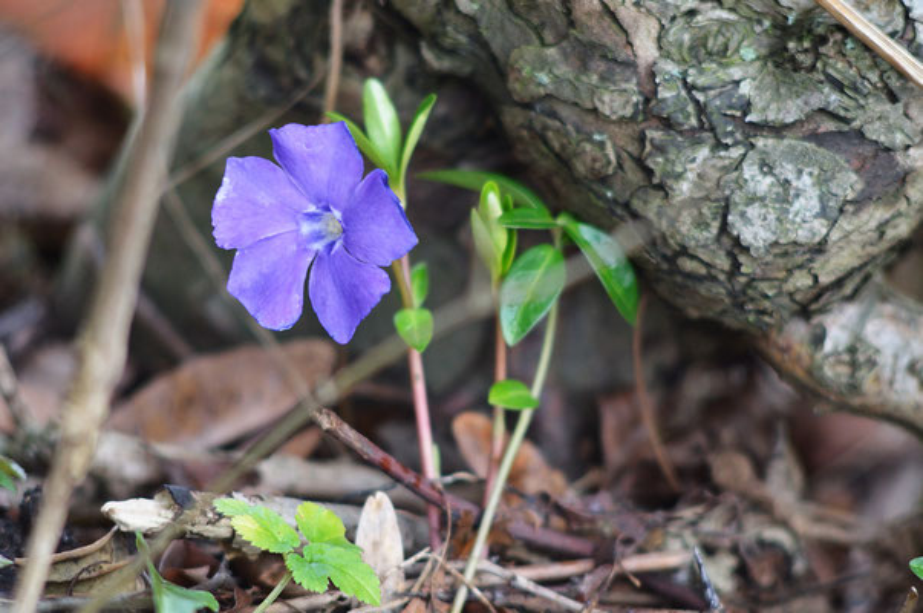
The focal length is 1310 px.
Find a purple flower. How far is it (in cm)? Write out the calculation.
Pixel: (309, 230)
Opposite edges: (282, 127), (340, 342)
Size in the image = √((340 - 282)² + (342 - 127)²) = 223 px
Real size ≈ 3.1 cm
Depth = focal length · real size / size in the image = 1310 · 3.1 / 223 = 18.2 cm
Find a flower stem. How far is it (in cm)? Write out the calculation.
Pixel: (420, 403)
Opposite edges: (401, 259), (438, 547)
Size in the image = √((438 - 401)² + (547 - 259)²) = 290 px
Real size ≈ 4.4 cm
Depth = focal length · real size / size in the image = 1310 · 4.4 / 290 = 19.9 cm
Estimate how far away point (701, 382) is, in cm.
23.8
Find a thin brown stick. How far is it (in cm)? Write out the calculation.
Pixel: (435, 492)
Opposite edges: (316, 422), (585, 553)
Size in the image = √((585 - 316)² + (553 - 422)²) = 299 px
Real size ≈ 4.3 cm
Depth = focal length · real size / size in the image = 1310 · 4.3 / 299 = 18.8 cm
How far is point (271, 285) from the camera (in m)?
0.185
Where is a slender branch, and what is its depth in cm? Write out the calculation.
Pixel: (648, 403)
Opposite edges: (642, 296), (674, 491)
Size in the image = √((674 - 642)² + (491 - 296)²) = 198 px
Real size ≈ 3.4 cm
Depth = focal length · real size / size in the image = 1310 · 3.4 / 198 = 22.5 cm
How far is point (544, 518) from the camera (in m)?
0.202
